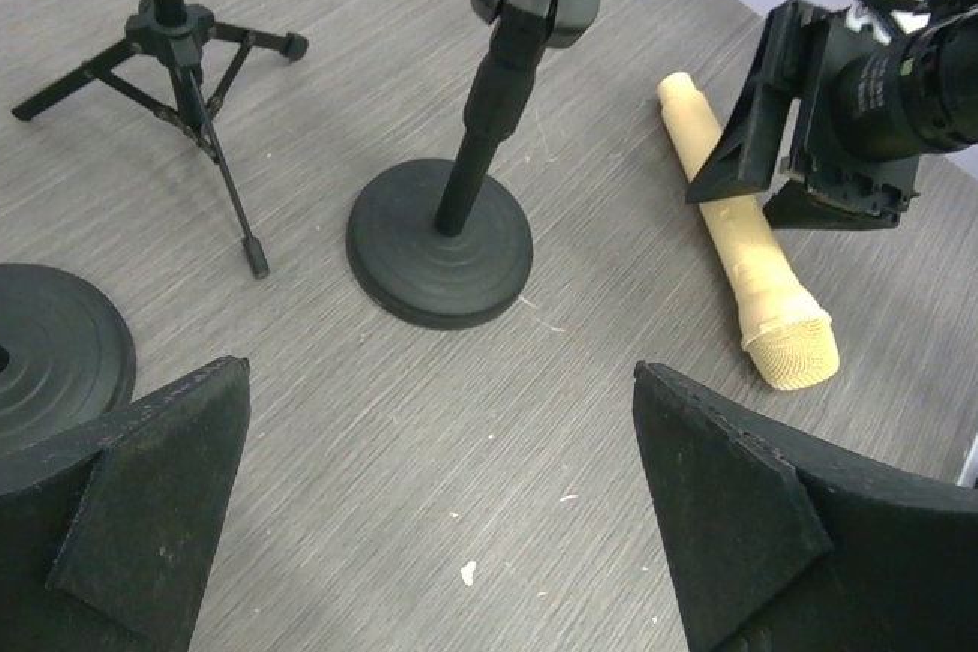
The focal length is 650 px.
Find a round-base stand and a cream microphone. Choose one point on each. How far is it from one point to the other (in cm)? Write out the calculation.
Round-base stand: pixel (444, 281), depth ≈ 35.8 cm
Cream microphone: pixel (785, 321), depth ≈ 36.2 cm
Difference across the image ≈ 19.2 cm
Depth difference = 36.2 − 35.8 = 0.4 cm
Straight-line distance = √(difference across the image² + depth difference²) = √(19.2² + 0.4²) = 19.2 cm
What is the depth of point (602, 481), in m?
0.344
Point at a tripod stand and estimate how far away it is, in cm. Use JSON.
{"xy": [171, 29], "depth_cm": 30.0}
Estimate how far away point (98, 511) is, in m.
0.084
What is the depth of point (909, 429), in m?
0.402
